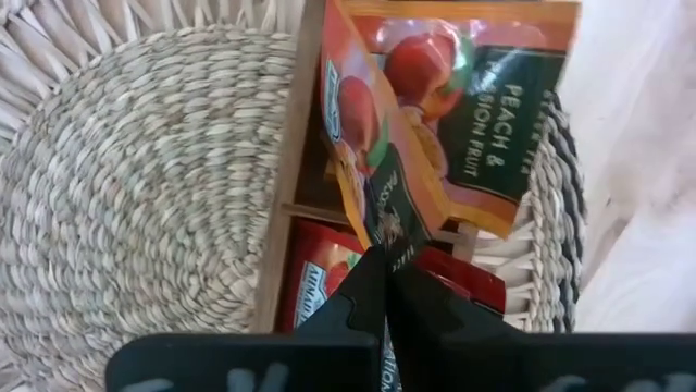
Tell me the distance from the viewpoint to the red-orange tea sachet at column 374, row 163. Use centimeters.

Around 10 cm.

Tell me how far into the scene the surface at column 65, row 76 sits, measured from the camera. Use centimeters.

Estimated at 17 cm.

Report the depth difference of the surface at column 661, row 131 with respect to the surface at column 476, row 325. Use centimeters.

Around 12 cm deeper.

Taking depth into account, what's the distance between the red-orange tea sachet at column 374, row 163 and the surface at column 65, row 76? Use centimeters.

Somewhere around 16 cm.

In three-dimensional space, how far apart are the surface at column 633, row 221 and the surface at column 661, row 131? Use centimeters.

5 cm or so.

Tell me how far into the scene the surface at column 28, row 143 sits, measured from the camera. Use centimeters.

17 cm from the camera.

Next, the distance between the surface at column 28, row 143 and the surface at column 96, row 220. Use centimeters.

My estimate is 5 cm.

